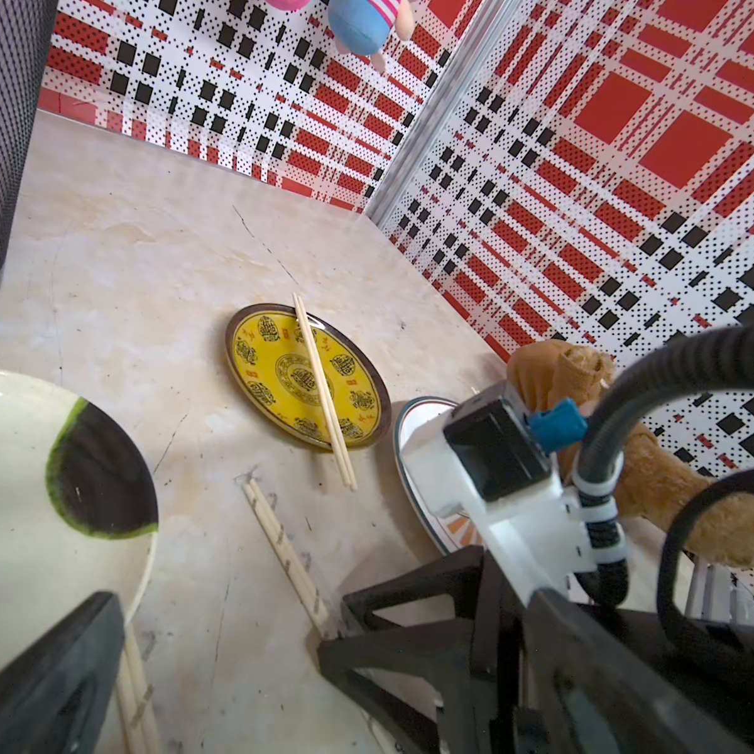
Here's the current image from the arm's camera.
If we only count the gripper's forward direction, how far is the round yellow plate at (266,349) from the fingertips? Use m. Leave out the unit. 0.261
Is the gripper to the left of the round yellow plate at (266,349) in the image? No
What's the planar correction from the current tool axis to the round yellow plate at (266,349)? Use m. left: 0.045, down: 0.056
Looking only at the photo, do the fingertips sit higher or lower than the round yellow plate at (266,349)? Lower
